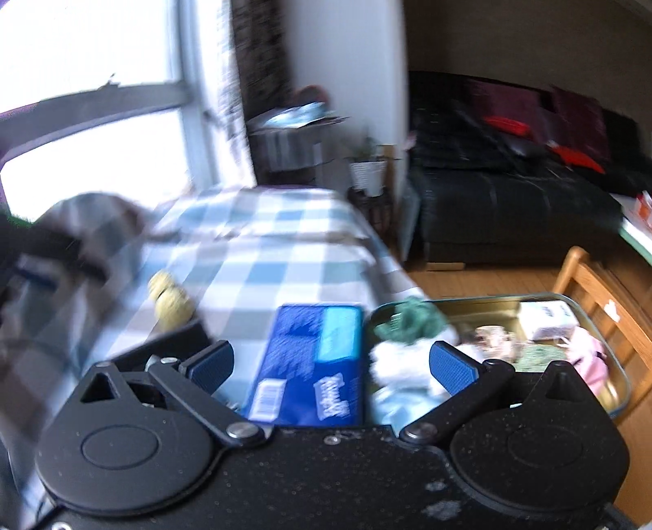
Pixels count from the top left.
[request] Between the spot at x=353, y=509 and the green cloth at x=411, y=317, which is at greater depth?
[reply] green cloth at x=411, y=317
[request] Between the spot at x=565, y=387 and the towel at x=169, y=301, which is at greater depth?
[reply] towel at x=169, y=301
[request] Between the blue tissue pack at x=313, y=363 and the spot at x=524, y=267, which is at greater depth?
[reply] spot at x=524, y=267
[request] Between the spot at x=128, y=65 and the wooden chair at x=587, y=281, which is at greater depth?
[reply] spot at x=128, y=65
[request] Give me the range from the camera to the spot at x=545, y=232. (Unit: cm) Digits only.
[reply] 93.4
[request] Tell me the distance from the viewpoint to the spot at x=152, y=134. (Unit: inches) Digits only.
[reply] 44.0
